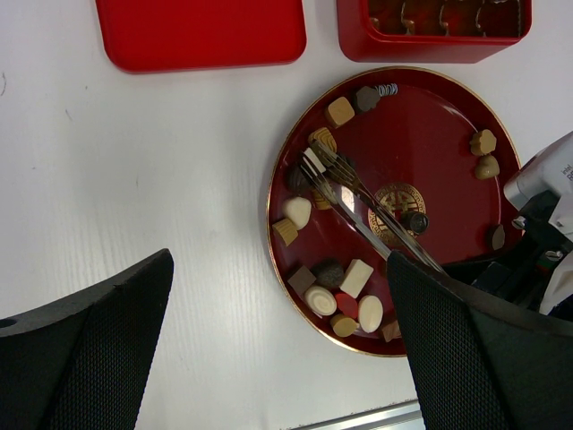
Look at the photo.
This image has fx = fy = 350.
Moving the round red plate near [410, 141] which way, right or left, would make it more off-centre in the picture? Right.
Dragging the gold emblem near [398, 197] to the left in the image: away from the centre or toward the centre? Toward the centre.
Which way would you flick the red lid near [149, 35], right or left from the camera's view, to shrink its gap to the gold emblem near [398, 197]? Right.
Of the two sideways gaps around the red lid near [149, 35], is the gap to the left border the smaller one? Yes.
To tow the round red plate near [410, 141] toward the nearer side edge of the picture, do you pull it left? No.
